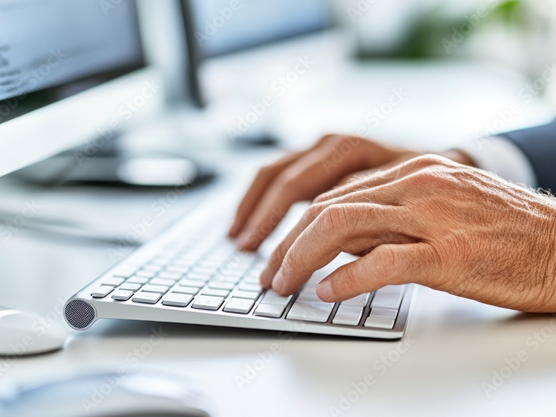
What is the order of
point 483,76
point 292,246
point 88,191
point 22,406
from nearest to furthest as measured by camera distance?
point 22,406 < point 292,246 < point 88,191 < point 483,76

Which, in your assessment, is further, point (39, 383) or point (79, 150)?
point (79, 150)

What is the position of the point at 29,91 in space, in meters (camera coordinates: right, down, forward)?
(-0.25, -0.12, 0.64)

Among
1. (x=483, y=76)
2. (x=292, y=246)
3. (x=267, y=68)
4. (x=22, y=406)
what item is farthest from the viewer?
(x=483, y=76)

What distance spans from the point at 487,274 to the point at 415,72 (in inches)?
56.5

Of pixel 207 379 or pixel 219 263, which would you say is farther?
pixel 219 263

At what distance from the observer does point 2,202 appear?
0.88 m

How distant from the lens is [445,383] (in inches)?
16.1

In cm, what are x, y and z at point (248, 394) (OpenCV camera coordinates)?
(-2, 12, 41)

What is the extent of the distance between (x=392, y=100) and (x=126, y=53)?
730 millimetres

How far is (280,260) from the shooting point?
544 mm

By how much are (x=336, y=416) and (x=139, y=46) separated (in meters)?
0.71

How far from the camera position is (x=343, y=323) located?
481mm

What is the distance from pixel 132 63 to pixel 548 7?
1.72 m

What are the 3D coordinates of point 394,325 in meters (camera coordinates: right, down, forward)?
(0.09, 0.09, 0.48)

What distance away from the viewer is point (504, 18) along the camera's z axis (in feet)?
6.60

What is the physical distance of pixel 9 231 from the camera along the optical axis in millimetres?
785

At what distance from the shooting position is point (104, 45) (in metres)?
0.82

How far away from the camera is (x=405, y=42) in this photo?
2150 millimetres

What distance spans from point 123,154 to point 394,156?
0.51 m

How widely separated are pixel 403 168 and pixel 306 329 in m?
0.20

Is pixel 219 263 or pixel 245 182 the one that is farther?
pixel 245 182

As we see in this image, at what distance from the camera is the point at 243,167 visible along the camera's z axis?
1.03m
